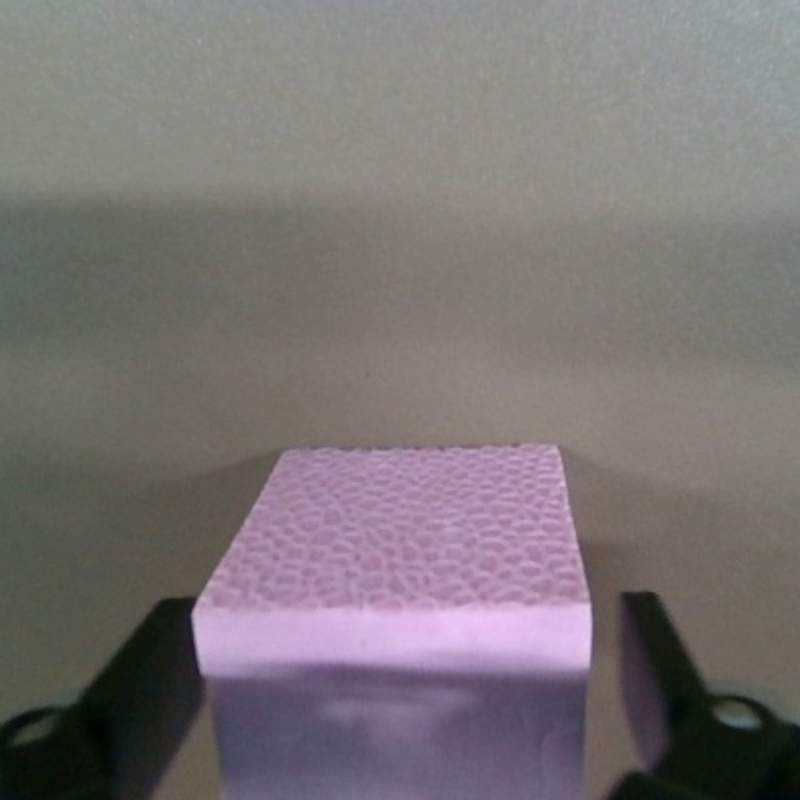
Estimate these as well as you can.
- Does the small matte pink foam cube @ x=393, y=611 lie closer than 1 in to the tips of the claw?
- nope
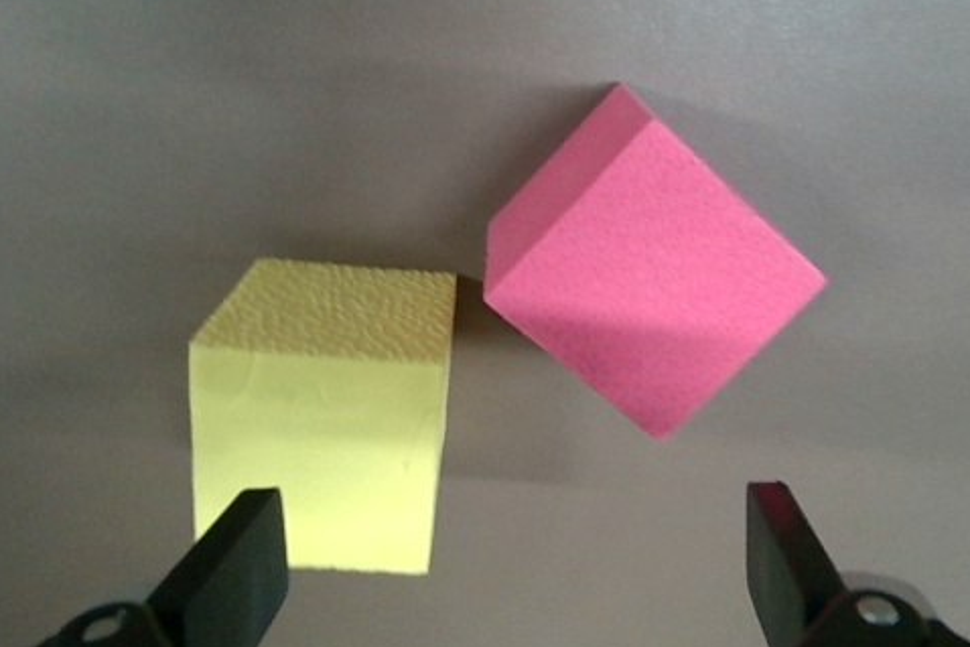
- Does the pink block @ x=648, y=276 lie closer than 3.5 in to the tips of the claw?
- yep
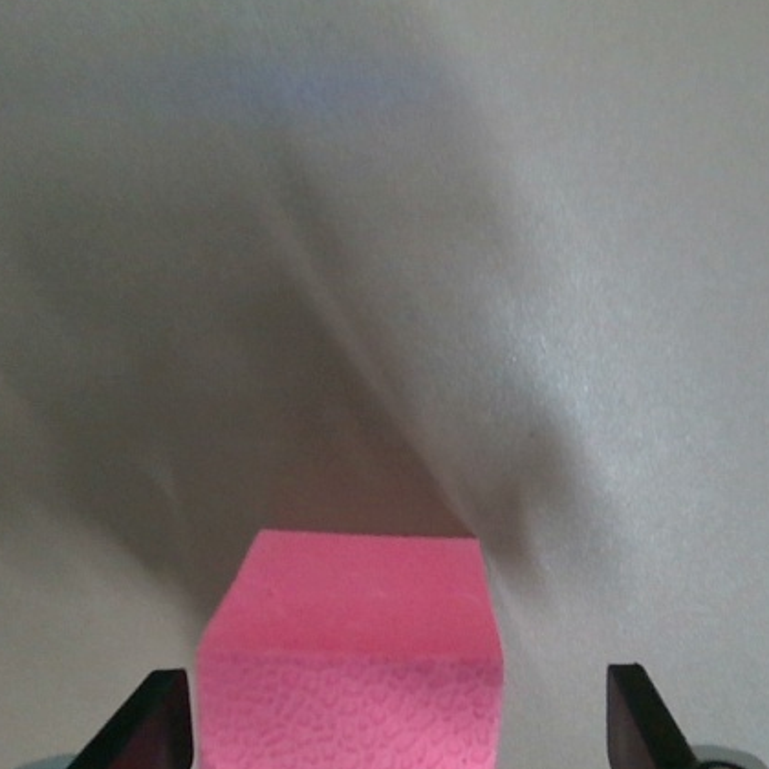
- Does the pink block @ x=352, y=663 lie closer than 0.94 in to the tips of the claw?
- nope
